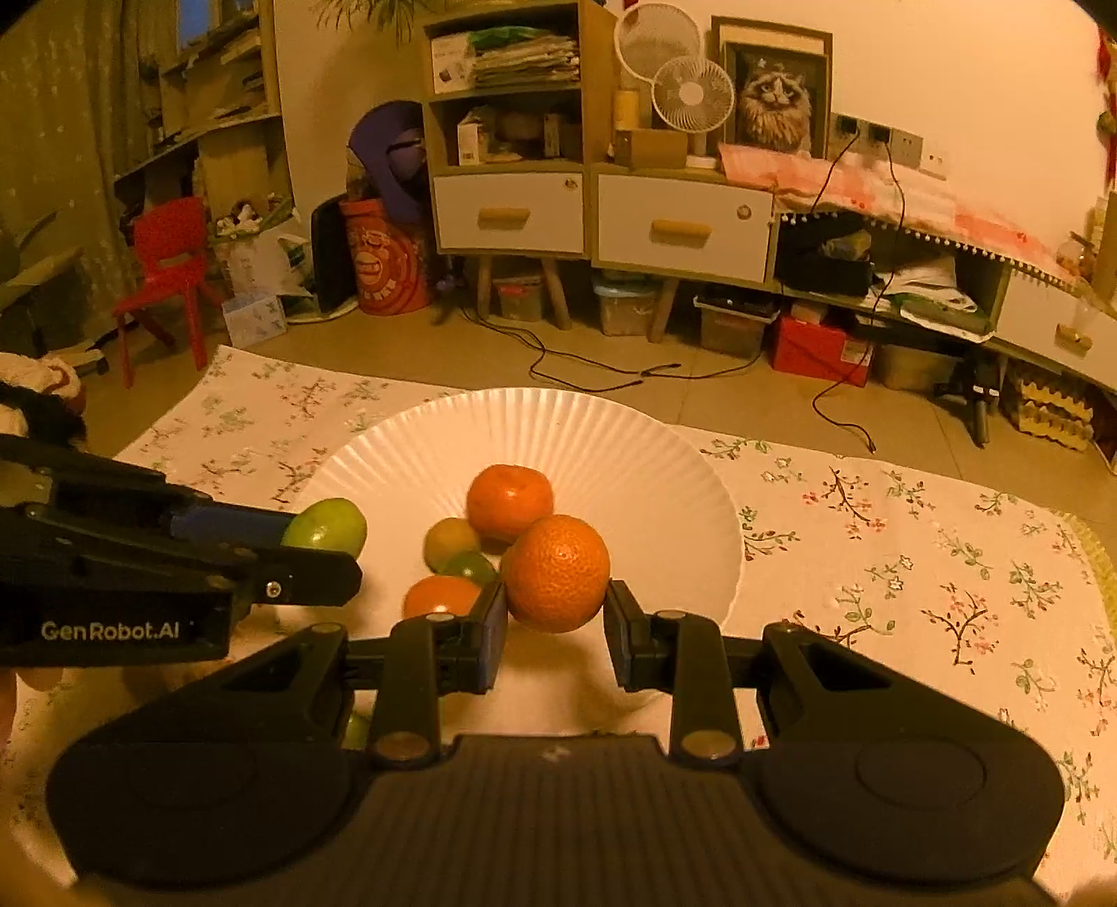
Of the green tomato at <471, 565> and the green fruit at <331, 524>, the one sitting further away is the green tomato.
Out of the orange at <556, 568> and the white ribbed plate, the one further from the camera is the white ribbed plate.
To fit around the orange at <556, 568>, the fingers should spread 0.03 metres.
